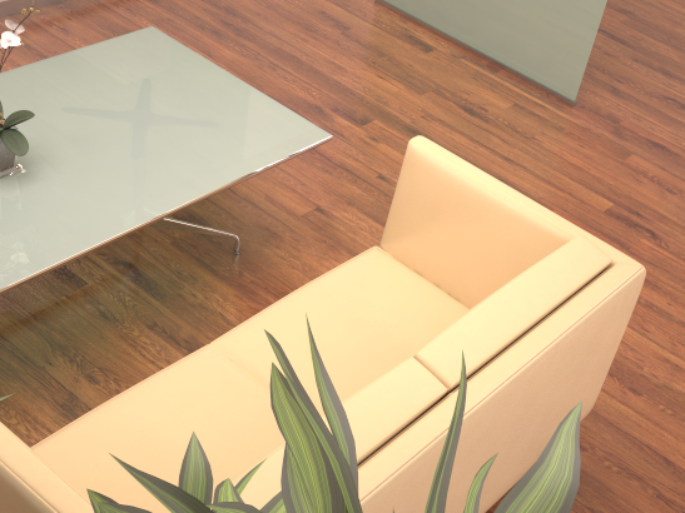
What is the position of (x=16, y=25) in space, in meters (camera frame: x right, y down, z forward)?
(-0.91, -0.65, 3.20)

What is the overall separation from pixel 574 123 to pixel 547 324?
276cm

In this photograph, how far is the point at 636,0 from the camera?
6.79 metres

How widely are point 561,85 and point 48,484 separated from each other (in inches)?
156

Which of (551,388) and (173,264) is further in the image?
(173,264)

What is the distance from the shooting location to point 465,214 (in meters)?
3.43

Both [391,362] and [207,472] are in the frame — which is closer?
[207,472]

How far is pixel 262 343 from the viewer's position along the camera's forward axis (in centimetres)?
322

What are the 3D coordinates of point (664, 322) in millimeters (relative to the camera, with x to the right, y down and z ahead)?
(1265, 258, 4274)

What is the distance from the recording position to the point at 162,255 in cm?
414

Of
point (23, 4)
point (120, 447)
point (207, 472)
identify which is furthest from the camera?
point (23, 4)

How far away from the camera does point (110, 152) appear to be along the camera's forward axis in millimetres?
3617

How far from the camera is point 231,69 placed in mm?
5312

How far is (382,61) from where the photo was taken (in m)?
5.62

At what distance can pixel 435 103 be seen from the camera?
5.37 m

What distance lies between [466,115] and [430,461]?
3.06 metres

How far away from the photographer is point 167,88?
3987mm

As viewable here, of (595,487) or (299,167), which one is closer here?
(595,487)

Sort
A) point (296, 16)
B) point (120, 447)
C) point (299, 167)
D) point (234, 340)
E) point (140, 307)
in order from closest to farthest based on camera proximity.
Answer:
point (120, 447) < point (234, 340) < point (140, 307) < point (299, 167) < point (296, 16)

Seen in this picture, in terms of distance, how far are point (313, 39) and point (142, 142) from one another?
2.19m

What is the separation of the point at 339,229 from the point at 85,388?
1304 millimetres

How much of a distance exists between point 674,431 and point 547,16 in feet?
8.08

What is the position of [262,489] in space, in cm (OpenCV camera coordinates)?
(-16, 48, 226)
